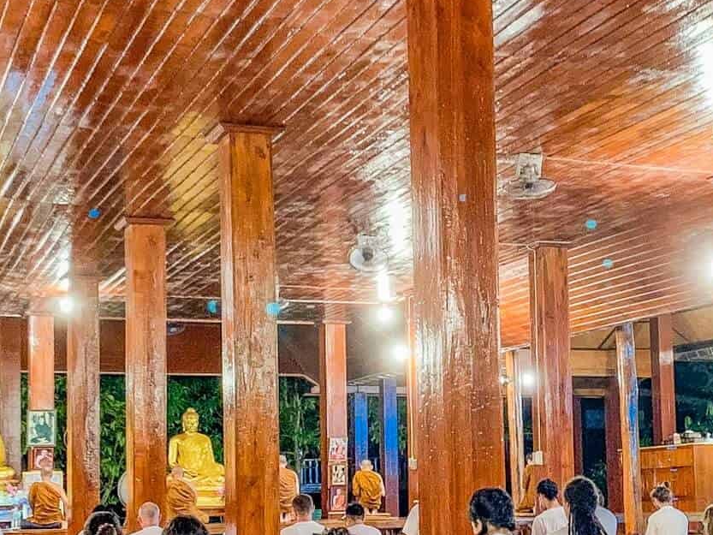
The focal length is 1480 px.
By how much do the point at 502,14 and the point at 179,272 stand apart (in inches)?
424

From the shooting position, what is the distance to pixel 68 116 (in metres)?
11.1

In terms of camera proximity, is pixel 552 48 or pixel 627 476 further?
pixel 627 476

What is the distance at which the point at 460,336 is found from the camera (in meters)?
7.44

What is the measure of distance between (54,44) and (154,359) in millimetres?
5426

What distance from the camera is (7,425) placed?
24.1 metres

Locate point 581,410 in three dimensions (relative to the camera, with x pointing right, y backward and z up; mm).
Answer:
(4392, -28611, -2796)

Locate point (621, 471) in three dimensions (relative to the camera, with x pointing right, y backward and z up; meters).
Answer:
(3.69, -20.34, -2.84)

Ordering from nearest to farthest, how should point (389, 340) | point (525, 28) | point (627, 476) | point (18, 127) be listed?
point (525, 28)
point (18, 127)
point (627, 476)
point (389, 340)

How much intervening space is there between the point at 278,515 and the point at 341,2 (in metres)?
4.20

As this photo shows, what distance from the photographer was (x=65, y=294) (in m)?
20.8

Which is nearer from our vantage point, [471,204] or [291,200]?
[471,204]

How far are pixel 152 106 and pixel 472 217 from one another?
3970 millimetres

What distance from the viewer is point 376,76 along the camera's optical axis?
1016 centimetres

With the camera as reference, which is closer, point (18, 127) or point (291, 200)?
point (18, 127)

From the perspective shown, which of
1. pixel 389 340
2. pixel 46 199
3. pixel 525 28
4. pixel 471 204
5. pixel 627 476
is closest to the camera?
pixel 471 204

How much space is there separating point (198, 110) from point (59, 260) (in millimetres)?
7380

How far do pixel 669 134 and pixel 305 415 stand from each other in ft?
67.6

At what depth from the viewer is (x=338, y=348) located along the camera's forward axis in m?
24.2

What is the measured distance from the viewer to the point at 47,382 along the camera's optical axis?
22115 millimetres

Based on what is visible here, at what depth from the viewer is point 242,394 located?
1117 centimetres

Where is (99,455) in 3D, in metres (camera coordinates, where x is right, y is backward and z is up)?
(-2.79, -16.60, -2.06)

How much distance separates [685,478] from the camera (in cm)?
1925
